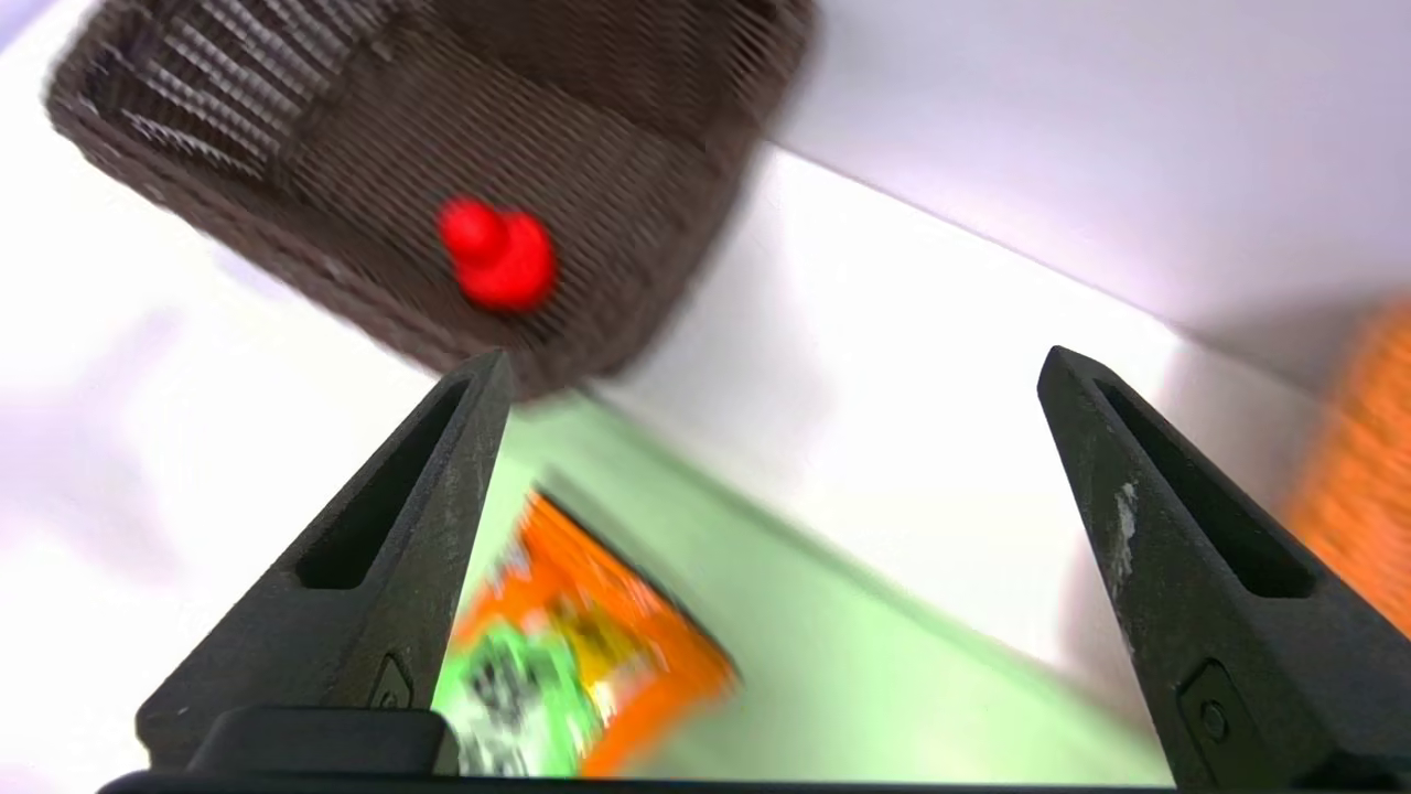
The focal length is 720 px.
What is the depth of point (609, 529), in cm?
31.0
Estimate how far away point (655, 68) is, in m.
0.34
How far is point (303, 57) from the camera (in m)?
0.38
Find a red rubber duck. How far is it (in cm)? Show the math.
Location: (497, 240)
Opposite edges: (446, 246), (556, 272)
Apparent size = √((556 - 446)² + (272 - 246)²) = 113 px
Real size ≈ 5.1 cm
Depth = focal length × real size / apparent size = 720 × 5.1 / 113 = 32.5 cm
